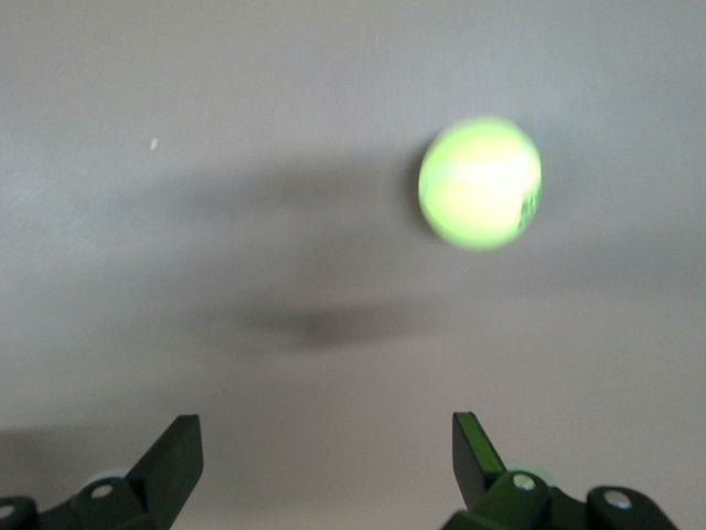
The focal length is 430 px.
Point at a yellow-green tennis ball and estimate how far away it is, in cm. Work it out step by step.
Position in the image: (481, 168)
Endpoints: (419, 183), (541, 183)
Apparent size = 541 − 419 = 122 px
Real size ≈ 6.5 cm
Depth = focal length × real size / apparent size = 430 × 6.5 / 122 = 22.9 cm
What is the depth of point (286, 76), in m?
0.27
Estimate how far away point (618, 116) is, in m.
0.26
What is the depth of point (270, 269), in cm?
30.5
